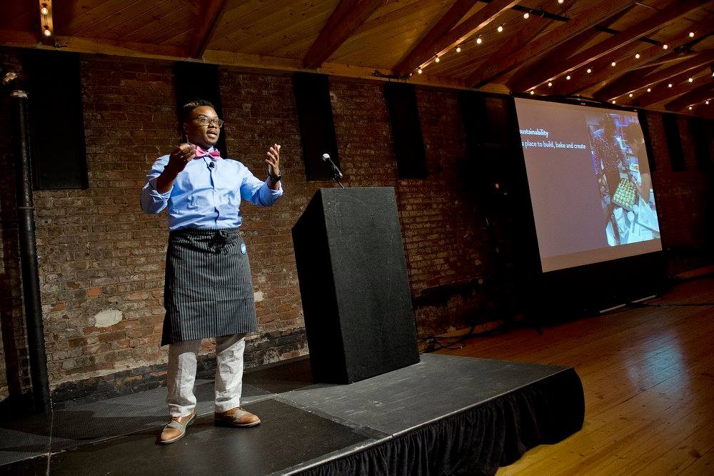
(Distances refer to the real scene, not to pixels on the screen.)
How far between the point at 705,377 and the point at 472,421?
194 centimetres

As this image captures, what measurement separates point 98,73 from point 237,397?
3425 mm

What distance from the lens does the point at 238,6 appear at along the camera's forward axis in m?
3.92

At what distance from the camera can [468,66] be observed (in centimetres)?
584

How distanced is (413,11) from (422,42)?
1.85ft

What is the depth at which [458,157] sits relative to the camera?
19.7 ft

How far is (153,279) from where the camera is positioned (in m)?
3.97

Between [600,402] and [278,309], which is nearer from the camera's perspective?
[600,402]

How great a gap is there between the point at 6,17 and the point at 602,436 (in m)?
4.94

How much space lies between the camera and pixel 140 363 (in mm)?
3838

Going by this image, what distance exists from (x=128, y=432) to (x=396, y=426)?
1.31 metres

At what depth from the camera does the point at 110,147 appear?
396 cm

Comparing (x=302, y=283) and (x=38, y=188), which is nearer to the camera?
(x=302, y=283)

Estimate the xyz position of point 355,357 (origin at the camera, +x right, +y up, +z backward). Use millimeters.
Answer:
(-9, -623, -2365)

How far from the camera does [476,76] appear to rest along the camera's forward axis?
6.04m

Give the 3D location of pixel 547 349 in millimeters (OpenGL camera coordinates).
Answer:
(1760, -1030, -4156)

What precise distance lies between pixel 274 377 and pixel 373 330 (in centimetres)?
94

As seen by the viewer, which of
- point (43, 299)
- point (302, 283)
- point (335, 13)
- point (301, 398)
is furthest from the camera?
point (335, 13)

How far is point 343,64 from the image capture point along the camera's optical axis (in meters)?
5.18

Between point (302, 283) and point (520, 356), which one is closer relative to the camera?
point (302, 283)

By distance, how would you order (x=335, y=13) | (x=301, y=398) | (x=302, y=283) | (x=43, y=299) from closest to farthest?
(x=301, y=398), (x=302, y=283), (x=43, y=299), (x=335, y=13)

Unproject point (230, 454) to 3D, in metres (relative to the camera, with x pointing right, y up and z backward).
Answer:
(-0.46, -0.79, -1.65)

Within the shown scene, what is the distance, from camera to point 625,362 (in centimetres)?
339
